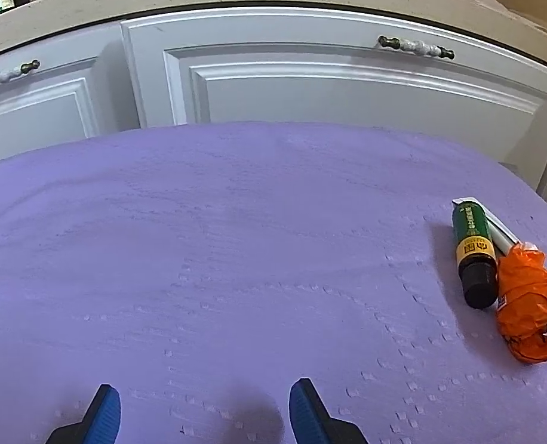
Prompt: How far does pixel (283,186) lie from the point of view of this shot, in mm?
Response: It's 242 mm away.

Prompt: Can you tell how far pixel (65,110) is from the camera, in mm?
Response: The camera is 484 mm from pixel (65,110).

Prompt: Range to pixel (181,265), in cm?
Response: 17.9 cm or so.

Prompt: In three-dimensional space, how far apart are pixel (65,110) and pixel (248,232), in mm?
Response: Looks like 450 mm.

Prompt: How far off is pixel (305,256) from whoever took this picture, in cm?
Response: I'd estimate 18.8 cm.

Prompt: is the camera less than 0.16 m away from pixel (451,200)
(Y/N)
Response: N

